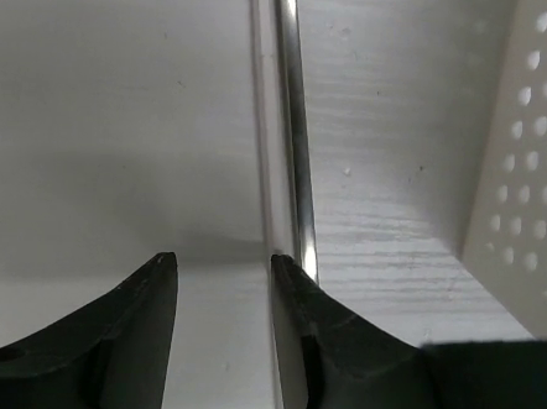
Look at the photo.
The distance between the lens and the table at (x=25, y=32) is 12.4 centimetres.
Measured from the camera, the closer of the spot at pixel (x=321, y=142) and the spot at pixel (x=78, y=3) is the spot at pixel (x=78, y=3).
Between the spot at pixel (x=155, y=282) and the spot at pixel (x=506, y=202), the one that lies farther from the camera is the spot at pixel (x=506, y=202).
